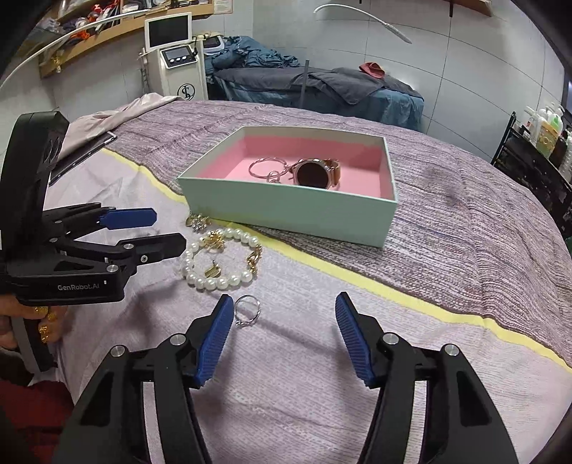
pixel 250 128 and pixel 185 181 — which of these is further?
pixel 250 128

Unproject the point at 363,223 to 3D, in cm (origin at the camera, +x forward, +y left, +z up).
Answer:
(16.3, -6.0, 1.3)

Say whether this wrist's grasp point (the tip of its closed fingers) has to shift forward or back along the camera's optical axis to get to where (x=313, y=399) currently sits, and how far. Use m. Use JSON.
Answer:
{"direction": "back", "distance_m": 0.032}

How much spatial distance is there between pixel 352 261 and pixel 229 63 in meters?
2.007

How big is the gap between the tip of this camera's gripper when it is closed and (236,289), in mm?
46

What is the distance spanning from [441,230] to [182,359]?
9.34 inches

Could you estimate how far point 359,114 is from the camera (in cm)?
75.2

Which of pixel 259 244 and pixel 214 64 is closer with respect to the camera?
pixel 259 244

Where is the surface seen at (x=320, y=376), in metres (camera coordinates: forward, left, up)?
(0.108, -0.020, -0.078)

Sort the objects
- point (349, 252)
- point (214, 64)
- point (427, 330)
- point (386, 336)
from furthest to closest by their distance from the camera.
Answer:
point (214, 64) > point (349, 252) > point (427, 330) > point (386, 336)

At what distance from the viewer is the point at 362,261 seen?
0.169m

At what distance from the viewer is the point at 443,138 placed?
958mm

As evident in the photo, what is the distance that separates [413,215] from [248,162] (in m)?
0.226

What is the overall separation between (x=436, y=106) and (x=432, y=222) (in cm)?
127.4

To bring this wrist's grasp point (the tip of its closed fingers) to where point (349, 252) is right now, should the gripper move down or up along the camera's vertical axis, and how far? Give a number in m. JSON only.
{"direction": "up", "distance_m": 0.027}

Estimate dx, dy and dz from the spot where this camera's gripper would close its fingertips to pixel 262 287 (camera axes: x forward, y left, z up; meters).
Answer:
(0.028, 0.018, 0.002)

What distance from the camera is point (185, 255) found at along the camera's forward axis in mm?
180

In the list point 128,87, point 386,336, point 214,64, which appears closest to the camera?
point 386,336

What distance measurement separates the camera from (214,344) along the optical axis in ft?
0.268

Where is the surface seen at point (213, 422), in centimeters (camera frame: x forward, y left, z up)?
(8.6, 4.0, -10.2)

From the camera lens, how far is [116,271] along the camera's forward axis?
3.32 inches

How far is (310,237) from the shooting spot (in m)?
0.191

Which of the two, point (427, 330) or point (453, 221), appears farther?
point (453, 221)

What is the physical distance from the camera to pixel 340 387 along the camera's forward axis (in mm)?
101

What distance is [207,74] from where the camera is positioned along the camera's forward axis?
1409 mm

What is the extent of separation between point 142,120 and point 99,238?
20.33 inches

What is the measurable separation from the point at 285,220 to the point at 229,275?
66mm
